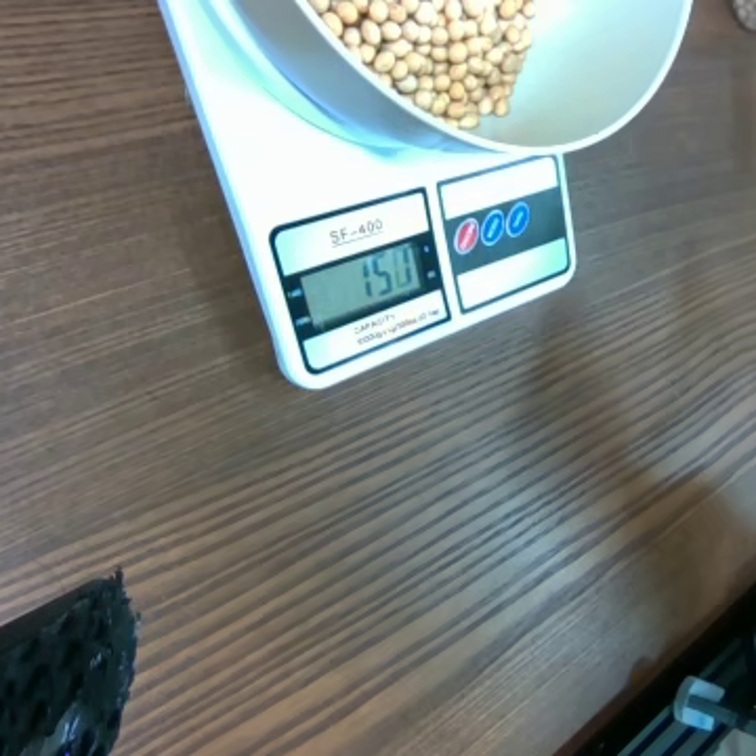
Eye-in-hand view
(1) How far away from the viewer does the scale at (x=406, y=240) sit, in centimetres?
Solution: 26.6 centimetres.
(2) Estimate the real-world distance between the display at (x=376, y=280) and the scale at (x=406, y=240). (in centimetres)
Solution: 2.0 centimetres.
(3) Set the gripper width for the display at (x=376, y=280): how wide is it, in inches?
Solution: 0.8 inches.
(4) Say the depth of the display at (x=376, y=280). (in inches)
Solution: 10.3 inches.
